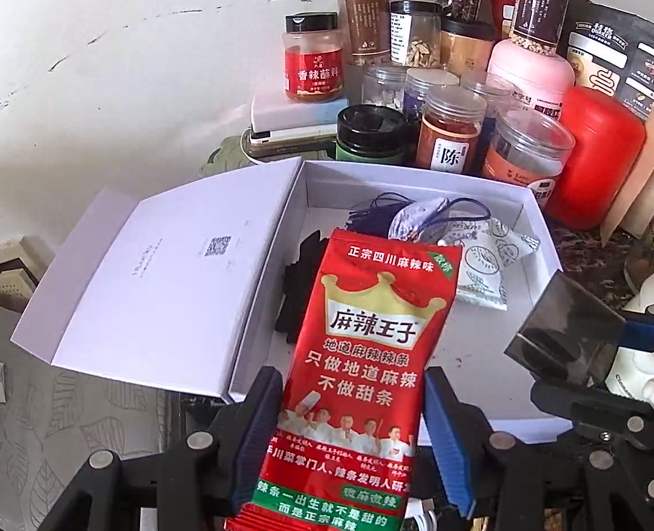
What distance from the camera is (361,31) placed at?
33.4 centimetres

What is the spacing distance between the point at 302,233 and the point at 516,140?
0.742ft

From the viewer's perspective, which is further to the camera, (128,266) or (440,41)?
(440,41)

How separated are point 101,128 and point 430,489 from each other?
0.58 metres

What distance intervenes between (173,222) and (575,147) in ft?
1.37

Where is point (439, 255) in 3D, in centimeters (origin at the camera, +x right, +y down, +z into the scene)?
(4.9, -0.5, 14.8)

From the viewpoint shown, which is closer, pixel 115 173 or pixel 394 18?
pixel 394 18

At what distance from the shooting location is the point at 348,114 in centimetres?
34.1

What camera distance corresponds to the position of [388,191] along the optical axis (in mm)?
331

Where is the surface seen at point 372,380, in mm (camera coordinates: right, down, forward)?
(16, 40, 117)

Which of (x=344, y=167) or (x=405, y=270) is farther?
(x=344, y=167)

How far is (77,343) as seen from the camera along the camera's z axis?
25.0 cm

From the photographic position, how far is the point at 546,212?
36.0cm

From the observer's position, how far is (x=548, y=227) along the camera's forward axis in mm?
345

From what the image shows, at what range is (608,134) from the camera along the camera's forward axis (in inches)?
9.65

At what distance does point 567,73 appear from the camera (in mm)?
284

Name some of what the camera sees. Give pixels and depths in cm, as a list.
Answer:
- red foil snack packet (357, 367): 12.1 cm
- open white cardboard box (521, 384): 22.7 cm
- scuffed white wall (130, 28): 31.4 cm
- pink tub (530, 73): 29.3 cm
- black-lidded green jar (371, 135): 31.9 cm
- red plastic canister (598, 158): 26.8 cm

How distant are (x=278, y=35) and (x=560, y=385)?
1.494 ft
